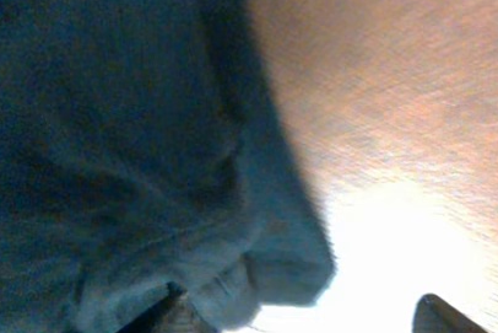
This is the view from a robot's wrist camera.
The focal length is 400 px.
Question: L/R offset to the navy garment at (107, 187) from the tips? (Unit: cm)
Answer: 6.9 centimetres to the left.

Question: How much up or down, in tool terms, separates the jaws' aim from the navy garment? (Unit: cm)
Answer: 0.6 centimetres up.

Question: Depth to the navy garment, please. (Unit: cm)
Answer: 14.0 centimetres.

